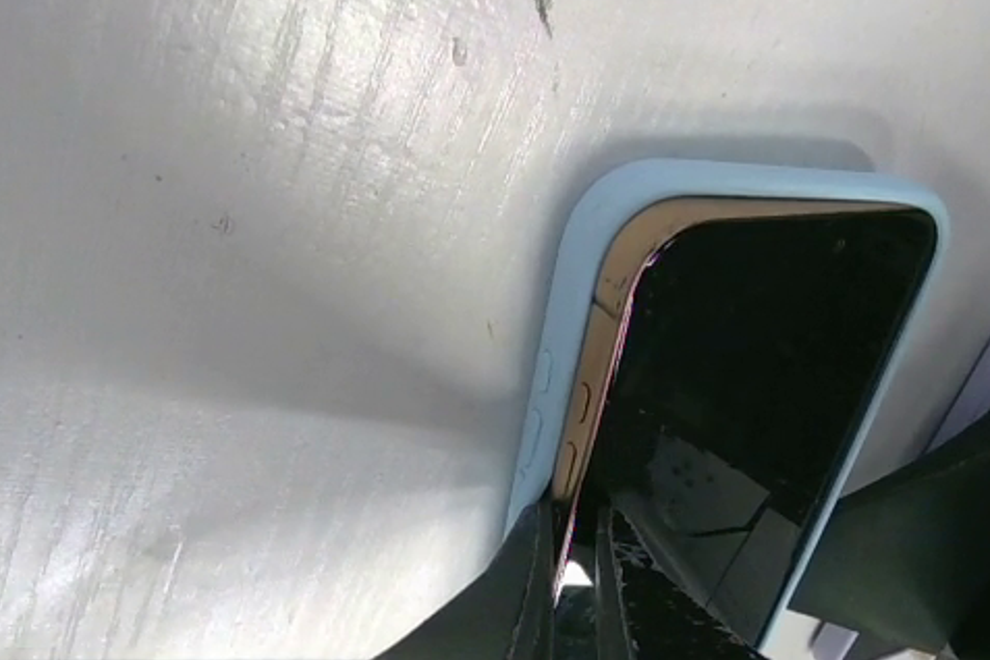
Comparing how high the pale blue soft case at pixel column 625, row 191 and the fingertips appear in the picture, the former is higher.
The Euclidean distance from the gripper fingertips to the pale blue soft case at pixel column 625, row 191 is 0.060 m.
